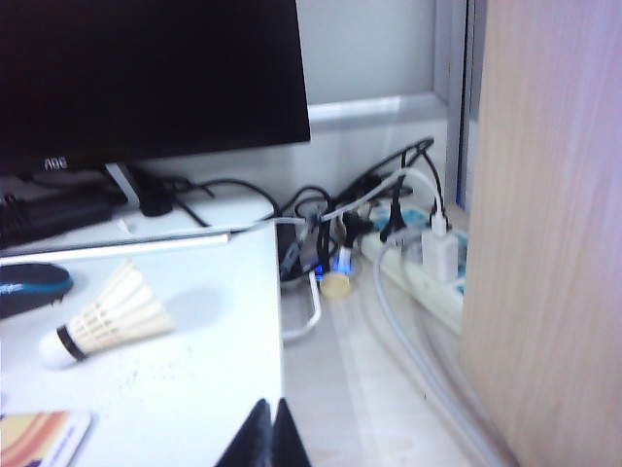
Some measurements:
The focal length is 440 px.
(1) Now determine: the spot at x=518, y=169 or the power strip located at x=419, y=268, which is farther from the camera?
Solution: The power strip located at x=419, y=268
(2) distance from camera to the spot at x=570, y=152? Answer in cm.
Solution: About 19.1 centimetres
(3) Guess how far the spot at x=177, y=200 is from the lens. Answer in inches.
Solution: About 22.6 inches
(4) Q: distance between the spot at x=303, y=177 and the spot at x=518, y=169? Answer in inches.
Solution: About 16.0 inches
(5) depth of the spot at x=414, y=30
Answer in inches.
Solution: About 22.8 inches
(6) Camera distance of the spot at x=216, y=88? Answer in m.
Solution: About 0.458 metres
